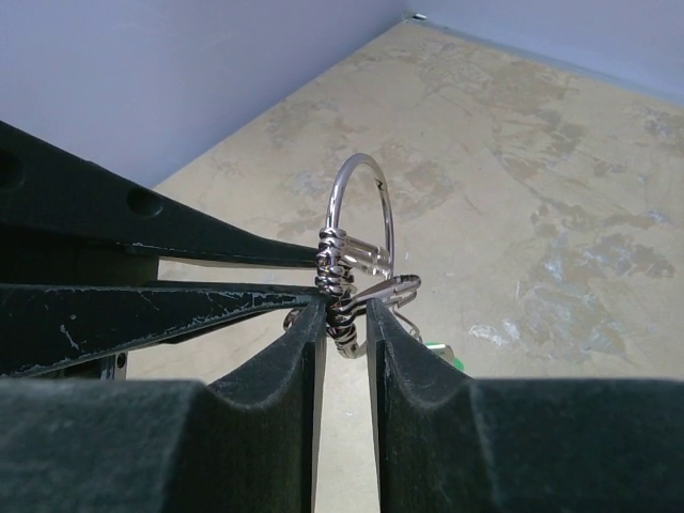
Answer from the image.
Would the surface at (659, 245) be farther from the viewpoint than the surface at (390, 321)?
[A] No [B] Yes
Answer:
B
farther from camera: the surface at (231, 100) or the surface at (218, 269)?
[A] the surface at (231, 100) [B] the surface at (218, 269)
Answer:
A
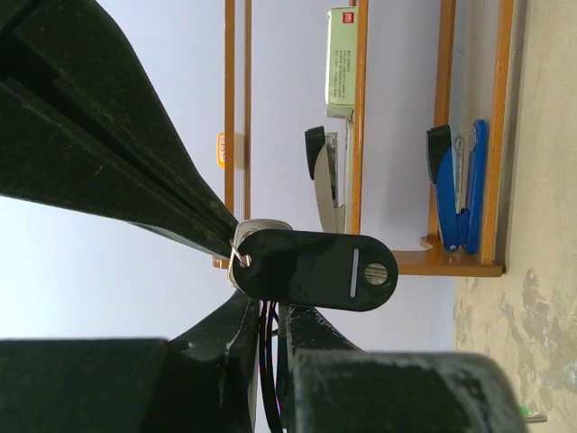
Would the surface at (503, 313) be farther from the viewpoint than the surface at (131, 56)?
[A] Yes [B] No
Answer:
A
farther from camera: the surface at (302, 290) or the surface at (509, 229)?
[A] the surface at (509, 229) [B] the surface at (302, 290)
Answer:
A
